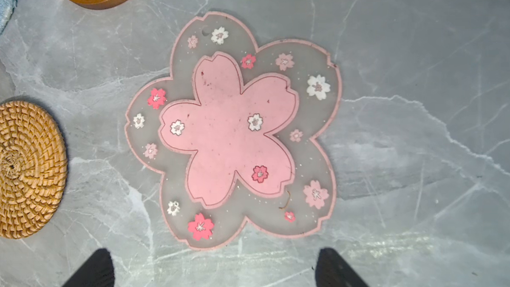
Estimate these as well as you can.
Advance the TCP 2 in along its approach direction: would it remain short of the pink flower coaster at pixel (228, 124)?
yes
What lateral offset do the fingertips have to make up to be aligned with the pink flower coaster at pixel (228, 124)?
right by 0.3 in
